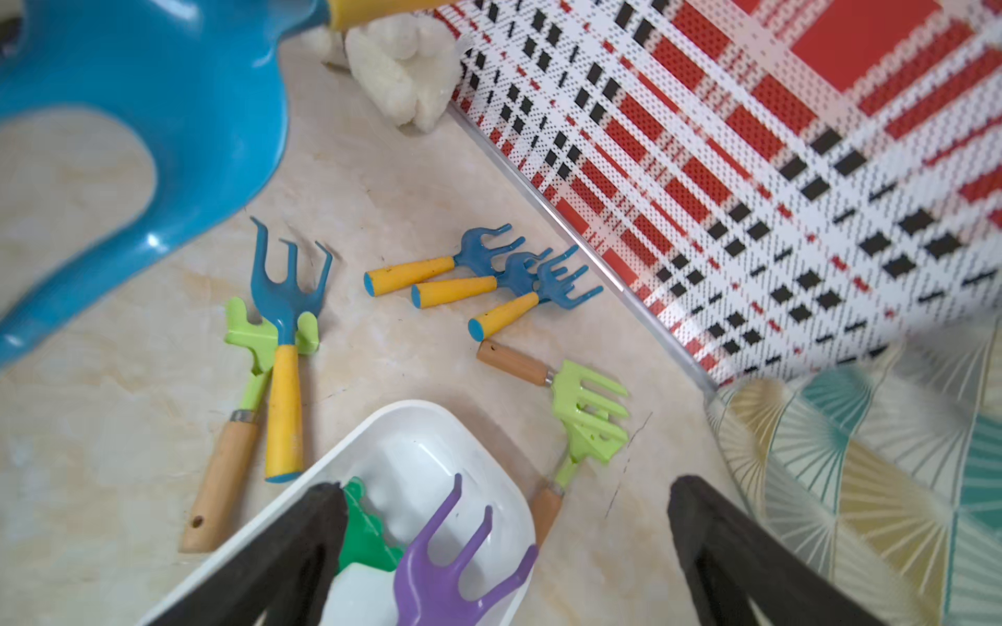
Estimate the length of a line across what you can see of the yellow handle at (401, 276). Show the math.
True size ≈ 10.5 cm
Edge pixels: (364, 285), (454, 264)
Apparent size = √((454 - 364)² + (285 - 264)²) = 92 px
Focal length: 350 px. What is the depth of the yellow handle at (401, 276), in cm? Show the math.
Depth = focal length × true size / apparent size = 350 × 10.5 / 92 = 39.9 cm
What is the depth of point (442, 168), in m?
0.523
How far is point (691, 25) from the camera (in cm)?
38.5
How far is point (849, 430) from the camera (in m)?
0.339
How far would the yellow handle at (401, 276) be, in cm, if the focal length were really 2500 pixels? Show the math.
Depth = focal length × true size / apparent size = 2500 × 10.5 / 92 = 285.3 cm
